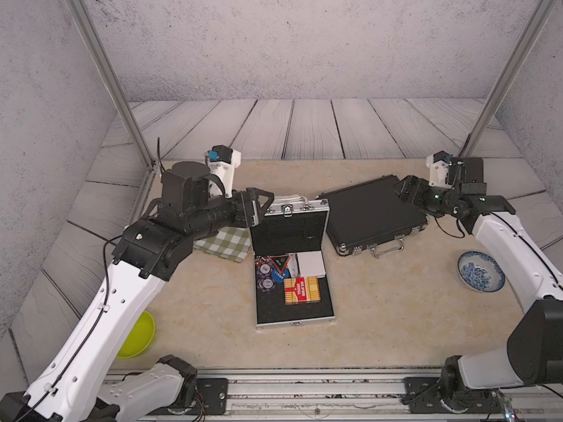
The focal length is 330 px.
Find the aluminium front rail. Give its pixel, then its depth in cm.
(306, 398), 75.7 cm
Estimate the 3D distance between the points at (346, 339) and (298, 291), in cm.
16.8
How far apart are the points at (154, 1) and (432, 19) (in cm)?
73.2
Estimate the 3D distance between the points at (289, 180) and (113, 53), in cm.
66.8
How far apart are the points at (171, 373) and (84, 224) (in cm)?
46.4
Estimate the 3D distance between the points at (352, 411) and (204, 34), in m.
1.013
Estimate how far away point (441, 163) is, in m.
0.770
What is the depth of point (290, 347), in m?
0.824
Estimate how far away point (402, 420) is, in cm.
71.9
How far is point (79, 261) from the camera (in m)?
0.853
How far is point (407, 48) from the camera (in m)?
0.952
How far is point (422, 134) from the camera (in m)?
1.195
